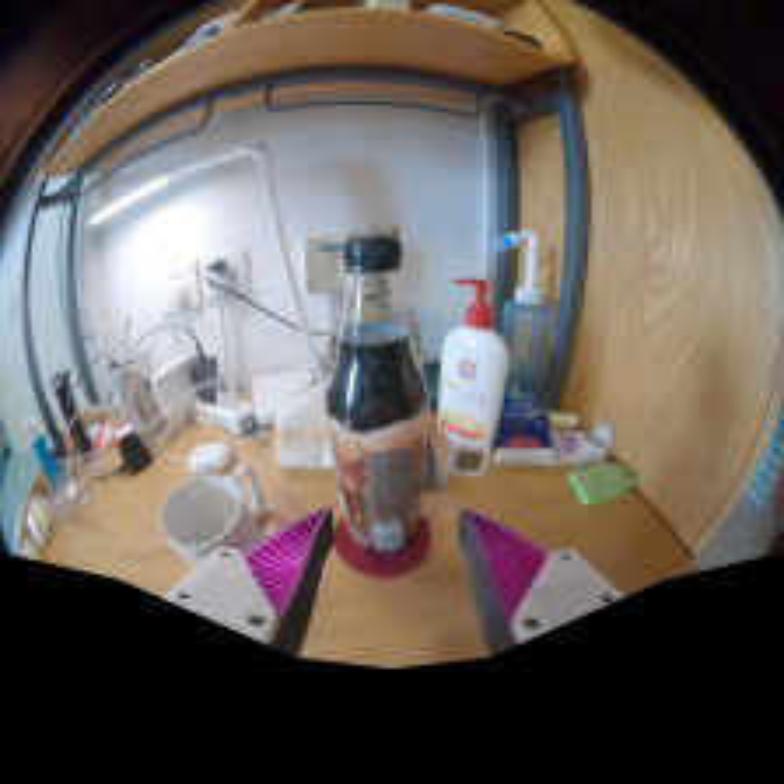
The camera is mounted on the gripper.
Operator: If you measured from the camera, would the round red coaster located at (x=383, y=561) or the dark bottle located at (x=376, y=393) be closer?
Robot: The dark bottle.
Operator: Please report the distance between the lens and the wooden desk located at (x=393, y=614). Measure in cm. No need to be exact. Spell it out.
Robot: Nineteen centimetres.
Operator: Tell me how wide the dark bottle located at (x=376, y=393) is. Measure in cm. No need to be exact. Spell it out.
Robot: Five centimetres.
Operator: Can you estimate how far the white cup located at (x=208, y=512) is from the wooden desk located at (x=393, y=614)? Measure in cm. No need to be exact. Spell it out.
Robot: Nineteen centimetres.
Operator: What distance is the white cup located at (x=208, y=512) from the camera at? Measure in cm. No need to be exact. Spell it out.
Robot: Twenty-three centimetres.
